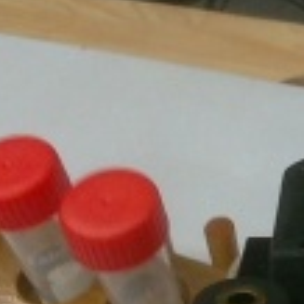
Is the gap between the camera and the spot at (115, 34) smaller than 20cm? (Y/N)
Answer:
N.
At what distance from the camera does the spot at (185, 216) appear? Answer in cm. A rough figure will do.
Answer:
30cm.
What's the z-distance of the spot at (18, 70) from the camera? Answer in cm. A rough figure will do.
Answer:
43cm.
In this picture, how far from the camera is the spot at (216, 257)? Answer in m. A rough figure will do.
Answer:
0.19m.
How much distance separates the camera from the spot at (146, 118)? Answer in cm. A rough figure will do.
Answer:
37cm.
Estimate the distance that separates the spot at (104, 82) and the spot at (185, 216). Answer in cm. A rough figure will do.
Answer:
13cm.
